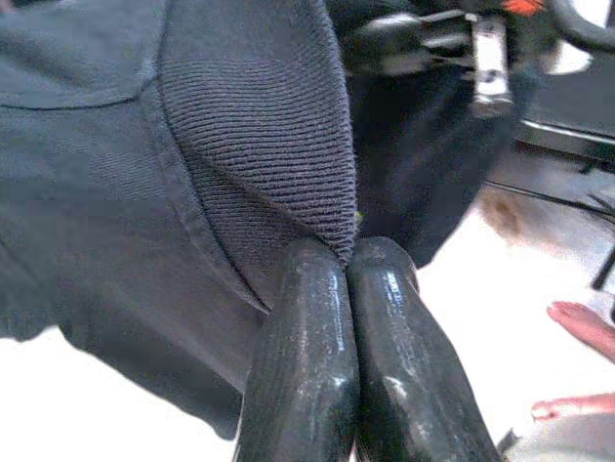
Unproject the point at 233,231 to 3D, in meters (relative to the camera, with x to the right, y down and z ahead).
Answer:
(-0.021, 0.000, 0.112)

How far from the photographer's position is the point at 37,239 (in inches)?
7.11

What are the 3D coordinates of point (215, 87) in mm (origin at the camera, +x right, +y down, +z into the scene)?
(-26, -40, 111)

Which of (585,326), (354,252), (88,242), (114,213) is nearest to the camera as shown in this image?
(354,252)

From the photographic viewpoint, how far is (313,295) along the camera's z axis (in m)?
0.067

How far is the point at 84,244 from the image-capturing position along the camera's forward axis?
17.7 centimetres

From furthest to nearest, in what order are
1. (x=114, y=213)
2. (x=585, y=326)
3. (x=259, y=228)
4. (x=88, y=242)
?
(x=585, y=326), (x=88, y=242), (x=114, y=213), (x=259, y=228)

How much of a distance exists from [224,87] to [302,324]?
0.250 ft

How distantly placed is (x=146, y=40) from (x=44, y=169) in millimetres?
67

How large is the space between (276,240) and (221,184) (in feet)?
0.079

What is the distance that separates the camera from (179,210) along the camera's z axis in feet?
0.397

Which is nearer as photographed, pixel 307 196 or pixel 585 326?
pixel 307 196

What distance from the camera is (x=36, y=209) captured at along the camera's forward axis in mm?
165

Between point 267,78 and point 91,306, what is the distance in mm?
172

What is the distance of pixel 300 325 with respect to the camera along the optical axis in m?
0.061

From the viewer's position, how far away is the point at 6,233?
18.6 centimetres

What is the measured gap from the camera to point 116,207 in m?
0.144

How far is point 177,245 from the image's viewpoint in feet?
0.461

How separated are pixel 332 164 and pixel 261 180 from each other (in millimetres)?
17

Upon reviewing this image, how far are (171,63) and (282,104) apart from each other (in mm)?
47

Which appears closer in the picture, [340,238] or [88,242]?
[340,238]

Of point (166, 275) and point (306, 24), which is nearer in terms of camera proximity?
point (306, 24)

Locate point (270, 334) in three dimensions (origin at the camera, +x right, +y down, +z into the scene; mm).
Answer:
(-6, 16, 63)
